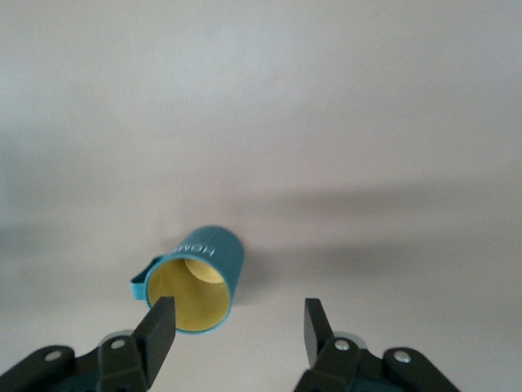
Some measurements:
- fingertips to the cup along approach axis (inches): 7.4
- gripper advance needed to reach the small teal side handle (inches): 6.2
